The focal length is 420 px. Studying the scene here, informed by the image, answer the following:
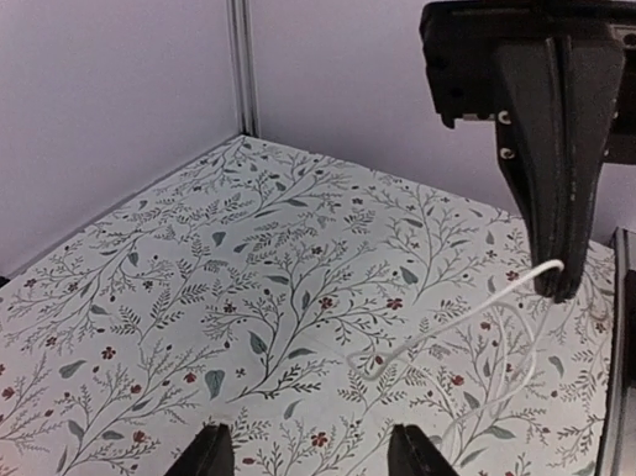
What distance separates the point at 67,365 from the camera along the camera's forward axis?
0.378 metres

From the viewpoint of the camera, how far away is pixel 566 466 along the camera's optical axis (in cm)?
28.8

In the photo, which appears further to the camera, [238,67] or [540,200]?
[238,67]

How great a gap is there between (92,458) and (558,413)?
0.430 meters

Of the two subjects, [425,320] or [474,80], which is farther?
[425,320]

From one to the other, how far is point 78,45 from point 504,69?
58.8 cm

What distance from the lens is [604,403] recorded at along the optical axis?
333 mm

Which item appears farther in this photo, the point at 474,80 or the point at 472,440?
the point at 472,440

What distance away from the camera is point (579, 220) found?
0.346ft

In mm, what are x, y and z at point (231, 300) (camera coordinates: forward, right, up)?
(461, -97, -70)

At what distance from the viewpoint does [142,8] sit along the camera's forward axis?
55.4 cm

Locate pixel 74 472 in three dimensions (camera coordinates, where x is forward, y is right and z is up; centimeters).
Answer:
(28.7, -21.1, -20.7)

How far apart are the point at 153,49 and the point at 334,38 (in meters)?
0.304

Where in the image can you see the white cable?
[510, 289]

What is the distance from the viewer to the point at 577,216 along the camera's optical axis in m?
0.105

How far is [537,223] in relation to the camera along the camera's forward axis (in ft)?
0.364

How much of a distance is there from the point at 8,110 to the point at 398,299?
55.2 centimetres

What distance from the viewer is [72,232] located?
58.6 cm
